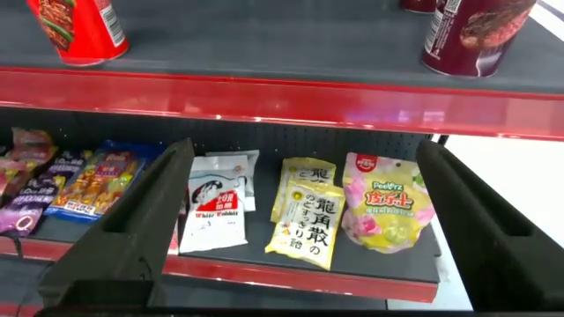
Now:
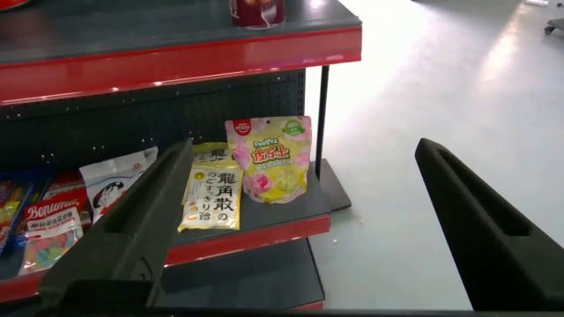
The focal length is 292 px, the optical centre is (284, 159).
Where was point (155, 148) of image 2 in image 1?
[257, 151]
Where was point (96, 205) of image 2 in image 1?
[194, 200]
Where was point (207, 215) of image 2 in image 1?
[299, 243]
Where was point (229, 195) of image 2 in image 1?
[325, 226]
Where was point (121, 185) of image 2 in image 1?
[220, 185]
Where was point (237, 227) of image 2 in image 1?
[327, 267]
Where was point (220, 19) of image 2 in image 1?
[405, 53]
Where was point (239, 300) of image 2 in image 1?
out of view
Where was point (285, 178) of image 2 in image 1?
[397, 229]
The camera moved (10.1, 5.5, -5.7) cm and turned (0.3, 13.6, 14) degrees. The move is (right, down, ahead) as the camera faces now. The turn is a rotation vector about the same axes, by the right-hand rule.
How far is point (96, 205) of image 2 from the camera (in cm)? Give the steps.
Match in image 1: (194, 200)
Lens distortion: small
Without the rotation = (194, 200) rotated by (-0.3, -13.6, -14) degrees = (126, 238)
Shift in y = 238 - 205 = 33 px
Pixels from centre = 238 - 159 = 79 px
Depth = (focal length * move down - pixels from centre * move ahead) / shift = (292 * 5.5 - 79 * (-5.7)) / 33 = (1606 - (-450.3)) / 33 = 2056.3 / 33 = 62.3 cm
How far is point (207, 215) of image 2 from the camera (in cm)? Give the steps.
Match in image 1: (299, 243)
Lens distortion: small
Without the rotation = (299, 243) rotated by (-0.3, -13.6, -14) degrees = (250, 248)
Shift in x = 250 - 207 = 43 px
Pixels from centre = 250 - 284 = -34 px
Depth = (focal length * move right - pixels from centre * move ahead) / shift = (292 * 10.1 - (-34) * (-5.7)) / 43 = (2949.2 - 193.8) / 43 = 2755.4 / 43 = 64.1 cm
